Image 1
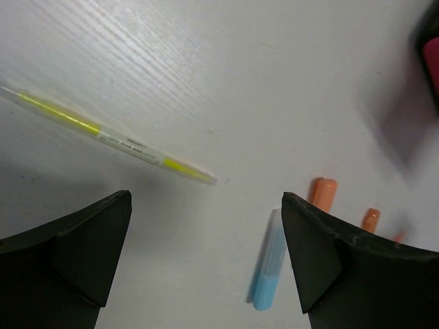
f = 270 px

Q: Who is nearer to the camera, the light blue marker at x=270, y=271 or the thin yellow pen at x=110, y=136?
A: The thin yellow pen
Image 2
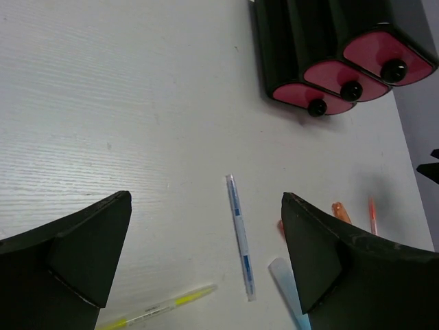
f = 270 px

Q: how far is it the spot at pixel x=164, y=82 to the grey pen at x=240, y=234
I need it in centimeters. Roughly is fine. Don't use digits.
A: Twenty-one centimetres
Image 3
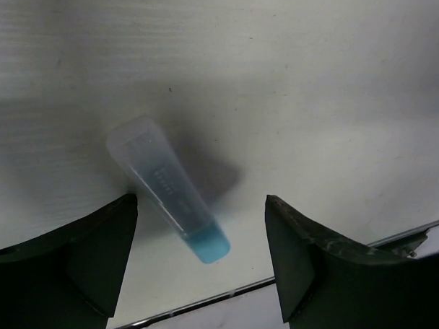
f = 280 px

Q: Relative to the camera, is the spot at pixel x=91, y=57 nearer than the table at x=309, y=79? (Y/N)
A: Y
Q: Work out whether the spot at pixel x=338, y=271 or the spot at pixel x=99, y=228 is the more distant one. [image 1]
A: The spot at pixel x=99, y=228
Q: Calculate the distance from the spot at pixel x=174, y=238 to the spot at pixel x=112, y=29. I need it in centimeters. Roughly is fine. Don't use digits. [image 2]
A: Twenty-four centimetres
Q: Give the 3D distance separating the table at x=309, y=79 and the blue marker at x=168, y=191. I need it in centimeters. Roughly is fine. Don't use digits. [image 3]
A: Nine centimetres
